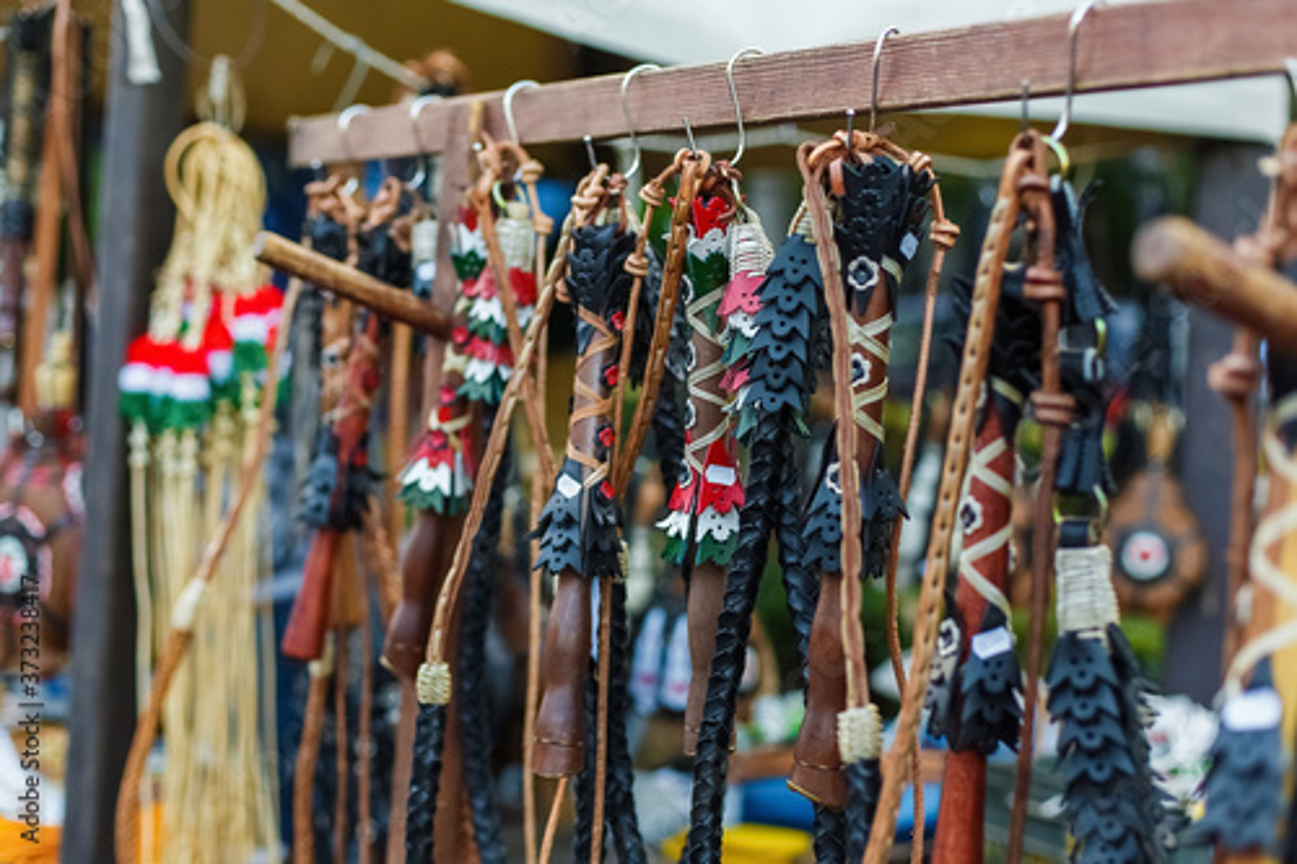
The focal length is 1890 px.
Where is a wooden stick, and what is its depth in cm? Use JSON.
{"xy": [351, 284], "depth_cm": 121.4}
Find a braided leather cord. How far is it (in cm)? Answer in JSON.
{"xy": [735, 642], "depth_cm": 107.2}
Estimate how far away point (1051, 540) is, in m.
0.983
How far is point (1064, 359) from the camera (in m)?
0.971
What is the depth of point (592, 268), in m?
1.122
